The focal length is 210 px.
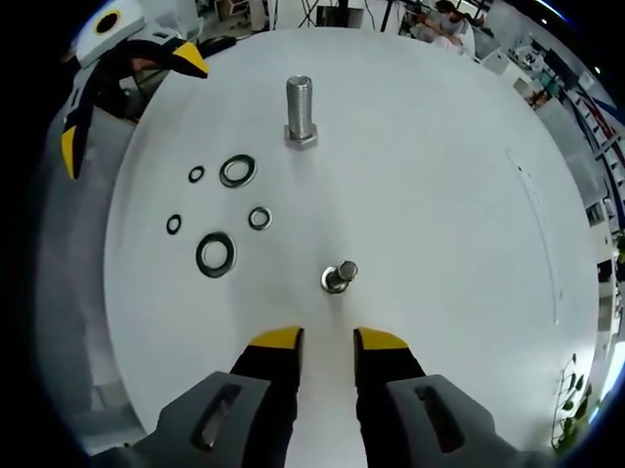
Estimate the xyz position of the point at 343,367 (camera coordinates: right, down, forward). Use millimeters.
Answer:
(17, 92, 127)

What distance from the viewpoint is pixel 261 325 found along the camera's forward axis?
134 mm

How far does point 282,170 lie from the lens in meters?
0.168

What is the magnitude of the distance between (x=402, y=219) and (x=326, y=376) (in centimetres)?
13.6

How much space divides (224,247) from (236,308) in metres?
0.048

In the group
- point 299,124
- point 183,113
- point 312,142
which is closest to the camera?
point 299,124

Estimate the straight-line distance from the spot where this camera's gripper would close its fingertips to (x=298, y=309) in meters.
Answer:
0.026

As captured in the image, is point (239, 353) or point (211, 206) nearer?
point (239, 353)

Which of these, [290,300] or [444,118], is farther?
[444,118]

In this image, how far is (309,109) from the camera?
0.454 feet

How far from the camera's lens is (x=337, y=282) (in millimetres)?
135

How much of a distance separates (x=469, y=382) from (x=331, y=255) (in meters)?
0.184

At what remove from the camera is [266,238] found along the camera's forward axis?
0.496 feet

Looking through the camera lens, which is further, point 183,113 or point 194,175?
point 183,113

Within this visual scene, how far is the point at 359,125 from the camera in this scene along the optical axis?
18.9cm

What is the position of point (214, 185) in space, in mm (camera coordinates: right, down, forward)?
(-93, -47, 162)

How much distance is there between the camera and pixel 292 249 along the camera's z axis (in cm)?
15.0

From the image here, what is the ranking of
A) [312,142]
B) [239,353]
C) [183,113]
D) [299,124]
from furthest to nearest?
[183,113] > [312,142] > [299,124] > [239,353]

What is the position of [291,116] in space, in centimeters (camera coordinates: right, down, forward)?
(-2.3, -10.0, 14.6)

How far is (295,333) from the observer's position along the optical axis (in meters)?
0.096

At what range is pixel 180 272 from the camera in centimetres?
14.0

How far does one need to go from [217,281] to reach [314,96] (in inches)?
8.67

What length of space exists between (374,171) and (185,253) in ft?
0.581

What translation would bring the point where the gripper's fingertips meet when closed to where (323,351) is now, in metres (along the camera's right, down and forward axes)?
(-0.001, 0.017, 0.005)

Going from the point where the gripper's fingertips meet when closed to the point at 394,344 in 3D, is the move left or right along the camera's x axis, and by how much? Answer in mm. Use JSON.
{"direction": "right", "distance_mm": 30}

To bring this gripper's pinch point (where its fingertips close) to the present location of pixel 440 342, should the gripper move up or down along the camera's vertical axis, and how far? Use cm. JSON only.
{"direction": "down", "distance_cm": 2.3}

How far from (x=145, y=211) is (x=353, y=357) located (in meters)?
0.230
